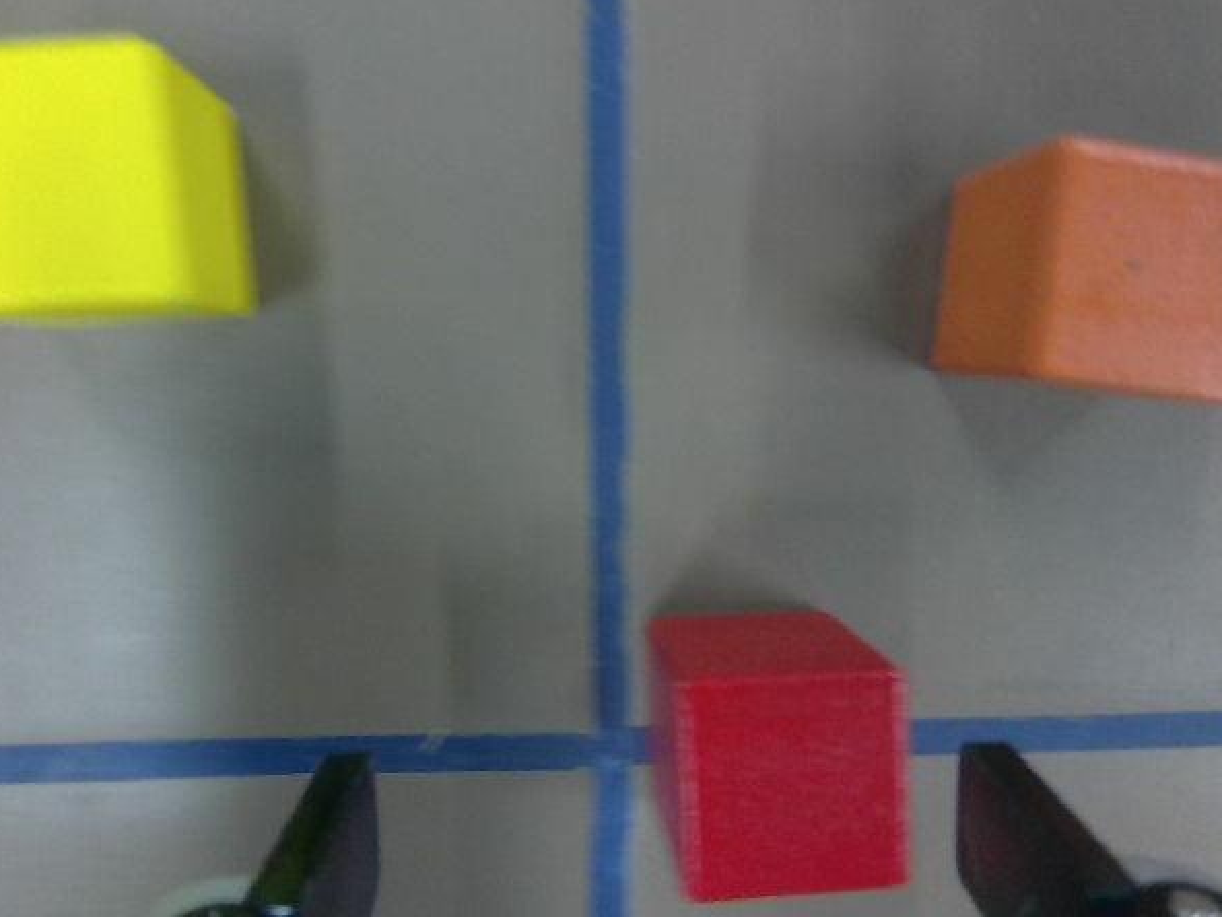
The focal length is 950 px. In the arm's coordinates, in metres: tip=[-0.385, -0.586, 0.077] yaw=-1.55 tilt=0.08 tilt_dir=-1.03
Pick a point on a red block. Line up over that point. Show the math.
Red block: pixel (777, 709)
Going straight down, the gripper lands at: (611, 627)
Gap right in the picture ~ 0.030 m
Gap up in the picture ~ -0.005 m
Picture right, in the arm's axes = (cos(yaw), sin(yaw)) = (cos(-1.55), sin(-1.55)) = (0.021, -1.000)
Picture up, in the arm's axes = (-sin(yaw), cos(yaw)) = (1.000, 0.021)
Move = gap right * picture right + gap up * picture up = 0.030 * (0.021, -1.000) + (-0.005) * (1.000, 0.021) = (-0.004, -0.030) m
Goal = tip + move = (-0.385, -0.586) + (-0.004, -0.030) = (-0.389, -0.616) m
Distance to move = sqrt((-0.004)**2 + (-0.030)**2) = 0.030 m
Already lined up (within 0.02 m)? 0.030 >= 0.02, so no
